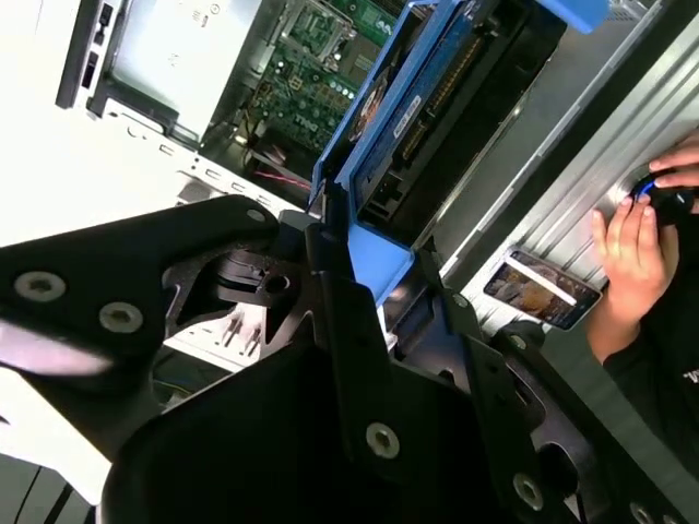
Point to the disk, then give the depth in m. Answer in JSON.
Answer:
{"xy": [437, 98], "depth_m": 0.126}

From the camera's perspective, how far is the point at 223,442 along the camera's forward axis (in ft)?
0.200

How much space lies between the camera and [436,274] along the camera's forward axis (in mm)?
136

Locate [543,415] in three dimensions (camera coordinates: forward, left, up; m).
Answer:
(0.106, -0.048, -0.039)

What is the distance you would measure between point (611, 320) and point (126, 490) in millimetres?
705

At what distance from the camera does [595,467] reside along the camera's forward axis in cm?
9.1

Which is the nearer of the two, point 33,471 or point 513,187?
point 513,187

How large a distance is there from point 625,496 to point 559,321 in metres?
0.599

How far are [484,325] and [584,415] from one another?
557 mm

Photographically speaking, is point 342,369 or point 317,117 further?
point 317,117

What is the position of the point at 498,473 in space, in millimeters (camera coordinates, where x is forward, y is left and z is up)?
(71, -25, -35)

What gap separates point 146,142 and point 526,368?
31.6 centimetres

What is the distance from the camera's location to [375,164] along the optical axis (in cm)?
14.6

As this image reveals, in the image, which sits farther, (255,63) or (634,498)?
(255,63)

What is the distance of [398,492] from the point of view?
63 millimetres

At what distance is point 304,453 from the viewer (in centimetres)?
6.5

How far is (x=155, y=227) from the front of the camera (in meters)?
0.086

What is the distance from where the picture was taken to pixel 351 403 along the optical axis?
6.9 centimetres
